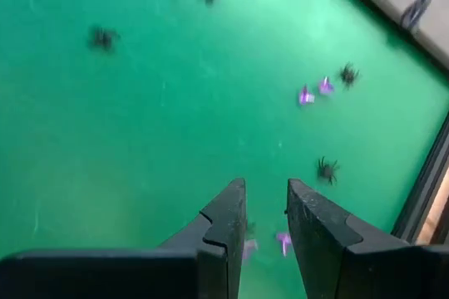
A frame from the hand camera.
How far must the jaws travel forward to reach the level of the black spider at 104,36, in centimeters? Round it.
23 cm.
The black spider at 104,36: lateral and vertical shift needed to align the TCP, in centimeters? Round it.
17 cm left and 7 cm up.
